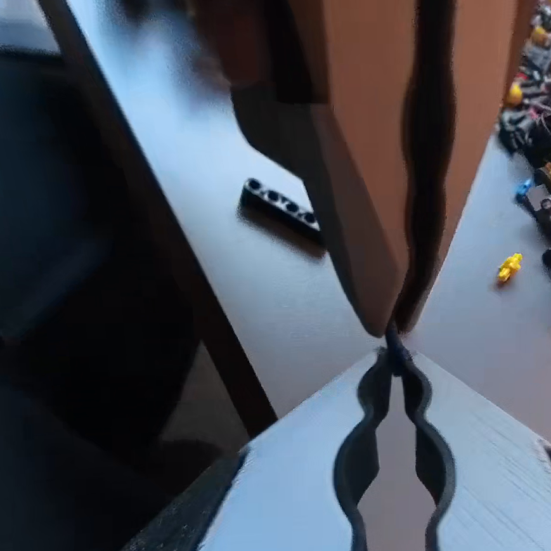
**Depth-wise, point [9, 518] or point [235, 87]: which comes first?**
I'd say point [235, 87].

**Depth-wise, point [85, 217] or point [358, 378]: which comes first?**
I'd say point [358, 378].

**Depth-wise, point [146, 325] or point [253, 241]: which comes first?**
I'd say point [253, 241].

**What depth does the camera see point [522, 387] at? No need to be exact.**
Roughly 21 cm.

